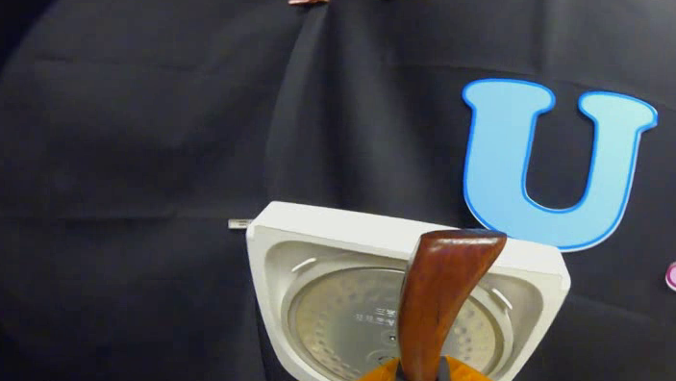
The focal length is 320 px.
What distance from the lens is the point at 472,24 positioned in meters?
0.50

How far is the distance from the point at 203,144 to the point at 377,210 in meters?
0.61

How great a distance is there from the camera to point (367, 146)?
62.6 centimetres

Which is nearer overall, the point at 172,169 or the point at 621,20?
the point at 621,20

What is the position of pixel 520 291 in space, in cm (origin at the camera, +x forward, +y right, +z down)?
(16.5, 11.6, 7.5)

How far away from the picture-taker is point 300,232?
20.2 cm

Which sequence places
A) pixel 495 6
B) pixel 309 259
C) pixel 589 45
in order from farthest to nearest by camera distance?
pixel 495 6
pixel 589 45
pixel 309 259

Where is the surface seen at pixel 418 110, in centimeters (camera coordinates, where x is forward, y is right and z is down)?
(56.7, 14.8, -17.9)

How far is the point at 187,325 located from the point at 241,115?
737mm

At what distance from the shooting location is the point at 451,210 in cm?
54.0

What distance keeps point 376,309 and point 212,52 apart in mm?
964

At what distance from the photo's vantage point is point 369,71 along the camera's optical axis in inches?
24.34

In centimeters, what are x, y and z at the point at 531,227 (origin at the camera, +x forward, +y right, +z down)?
(43.2, 31.4, 6.6)

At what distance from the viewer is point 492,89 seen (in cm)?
47.9

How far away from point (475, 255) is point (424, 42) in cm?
61.0

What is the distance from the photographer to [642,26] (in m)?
0.29

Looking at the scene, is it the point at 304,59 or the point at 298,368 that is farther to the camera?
the point at 304,59

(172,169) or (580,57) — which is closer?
(580,57)

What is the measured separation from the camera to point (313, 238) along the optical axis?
0.20m

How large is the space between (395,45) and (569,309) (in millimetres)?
674

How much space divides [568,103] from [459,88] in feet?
0.68

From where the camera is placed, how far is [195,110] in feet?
2.82

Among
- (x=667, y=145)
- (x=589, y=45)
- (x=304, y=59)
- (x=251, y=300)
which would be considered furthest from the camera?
(x=251, y=300)
